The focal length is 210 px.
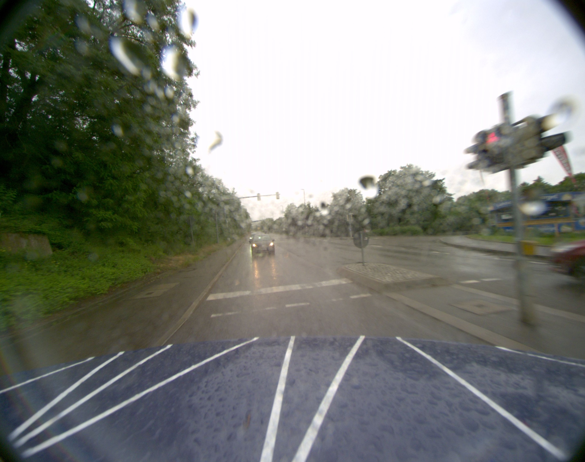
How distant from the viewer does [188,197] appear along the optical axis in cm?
2130

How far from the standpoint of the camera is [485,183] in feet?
10.0

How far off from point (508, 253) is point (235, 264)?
12934mm

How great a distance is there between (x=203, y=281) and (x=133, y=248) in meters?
4.53

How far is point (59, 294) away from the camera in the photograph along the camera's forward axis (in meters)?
4.54

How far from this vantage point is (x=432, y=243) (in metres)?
16.7

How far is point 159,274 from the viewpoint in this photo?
8.48m

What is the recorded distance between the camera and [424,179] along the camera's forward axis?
125 feet

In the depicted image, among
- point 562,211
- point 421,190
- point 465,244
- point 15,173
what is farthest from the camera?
point 421,190

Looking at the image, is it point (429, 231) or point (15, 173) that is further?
point (429, 231)

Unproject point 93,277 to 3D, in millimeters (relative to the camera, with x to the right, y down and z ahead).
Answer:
(-5839, 1299, 6004)

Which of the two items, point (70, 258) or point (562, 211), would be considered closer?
point (70, 258)

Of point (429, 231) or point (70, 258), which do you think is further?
point (429, 231)

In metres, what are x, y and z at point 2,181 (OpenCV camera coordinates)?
(-11.34, -2.01, 7.99)

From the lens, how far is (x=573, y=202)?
13.1 meters

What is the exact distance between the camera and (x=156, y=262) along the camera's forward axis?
388 inches

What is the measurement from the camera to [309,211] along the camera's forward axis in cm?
4659

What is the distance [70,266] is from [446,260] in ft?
46.0

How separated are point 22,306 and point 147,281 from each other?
11.8ft

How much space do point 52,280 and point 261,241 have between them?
12.9m

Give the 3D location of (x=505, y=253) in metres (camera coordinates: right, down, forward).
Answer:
(9.43, 0.90, 9.14)

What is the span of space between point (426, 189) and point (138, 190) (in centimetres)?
4429

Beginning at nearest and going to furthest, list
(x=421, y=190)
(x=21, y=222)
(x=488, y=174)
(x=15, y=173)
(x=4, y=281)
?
(x=488, y=174) → (x=4, y=281) → (x=21, y=222) → (x=15, y=173) → (x=421, y=190)
